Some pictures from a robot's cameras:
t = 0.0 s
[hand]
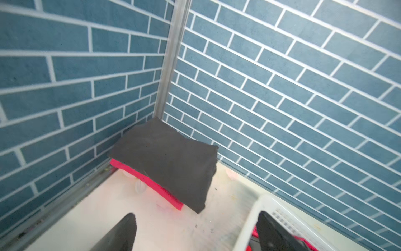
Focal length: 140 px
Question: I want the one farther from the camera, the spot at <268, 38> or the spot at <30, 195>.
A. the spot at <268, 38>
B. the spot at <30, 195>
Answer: A. the spot at <268, 38>

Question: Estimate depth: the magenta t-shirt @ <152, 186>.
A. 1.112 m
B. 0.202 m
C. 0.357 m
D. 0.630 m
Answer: C. 0.357 m

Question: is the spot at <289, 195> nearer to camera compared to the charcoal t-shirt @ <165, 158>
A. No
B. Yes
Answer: A. No

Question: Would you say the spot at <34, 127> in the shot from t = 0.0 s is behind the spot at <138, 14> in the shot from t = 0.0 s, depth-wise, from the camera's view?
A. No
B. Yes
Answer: A. No

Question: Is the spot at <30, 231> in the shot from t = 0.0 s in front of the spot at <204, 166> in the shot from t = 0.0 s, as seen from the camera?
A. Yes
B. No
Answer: A. Yes

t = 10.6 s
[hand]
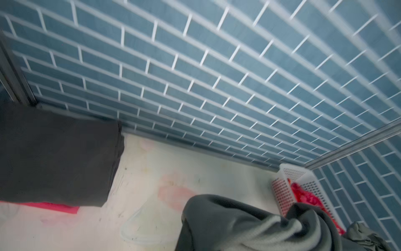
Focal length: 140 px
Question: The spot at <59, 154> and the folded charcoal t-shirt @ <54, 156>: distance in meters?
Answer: 0.009 m.

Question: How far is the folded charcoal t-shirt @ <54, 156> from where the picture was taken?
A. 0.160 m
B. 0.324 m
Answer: B. 0.324 m

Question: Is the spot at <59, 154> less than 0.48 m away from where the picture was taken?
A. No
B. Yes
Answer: B. Yes

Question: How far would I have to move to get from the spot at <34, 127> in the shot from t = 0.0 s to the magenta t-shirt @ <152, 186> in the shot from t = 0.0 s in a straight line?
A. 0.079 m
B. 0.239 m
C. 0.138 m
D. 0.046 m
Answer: B. 0.239 m

